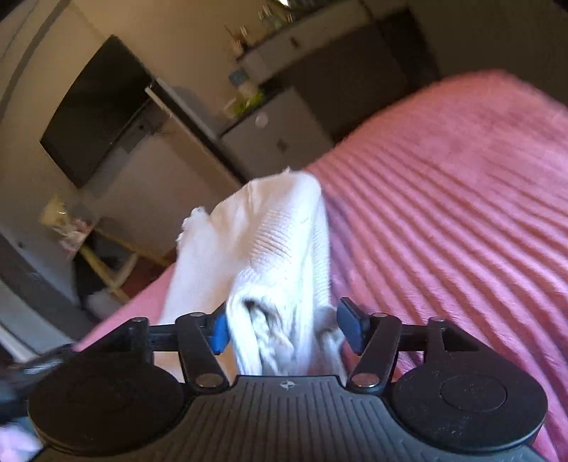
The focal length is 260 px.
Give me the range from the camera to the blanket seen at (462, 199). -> roughly 15.8 cm
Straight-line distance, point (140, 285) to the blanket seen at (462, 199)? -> roughly 214.8 cm
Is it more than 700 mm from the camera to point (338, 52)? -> yes
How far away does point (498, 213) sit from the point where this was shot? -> roughly 13.2 cm
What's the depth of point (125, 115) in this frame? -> roughly 129.0 cm
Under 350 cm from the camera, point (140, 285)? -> yes
